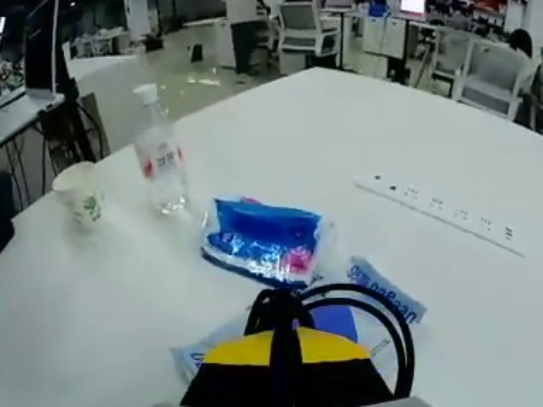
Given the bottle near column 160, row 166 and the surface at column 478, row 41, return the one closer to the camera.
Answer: The bottle near column 160, row 166 sits closer.
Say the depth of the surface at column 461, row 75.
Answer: Around 172 cm.
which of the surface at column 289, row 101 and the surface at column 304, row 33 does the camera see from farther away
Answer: The surface at column 304, row 33, I'd say.
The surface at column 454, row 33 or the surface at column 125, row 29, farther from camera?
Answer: The surface at column 125, row 29, I'd say.
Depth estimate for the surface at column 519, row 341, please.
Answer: Roughly 21 cm.
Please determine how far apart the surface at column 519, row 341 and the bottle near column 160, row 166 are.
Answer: I'd say 47 cm.
